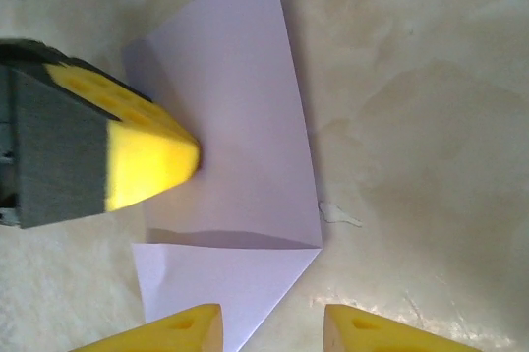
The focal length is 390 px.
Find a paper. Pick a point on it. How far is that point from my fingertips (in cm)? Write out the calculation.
Where the fingertips would meet: at (274, 323), depth ≈ 9.3 cm
Paper: at (235, 234), depth ≈ 15.9 cm
Ahead = object depth − fingertip depth = 15.9 − 9.3 = 6.6 cm
Right of the fingertips ≈ -1.5 cm
Down from the fingertips ≈ -1.2 cm
Distance = √(ahead² + right² + down²) = √(6.6² + (-1.5)² + (-1.2)²) = 6.9 cm
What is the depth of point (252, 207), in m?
0.151
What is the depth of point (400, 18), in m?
0.107
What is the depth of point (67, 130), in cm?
13.2
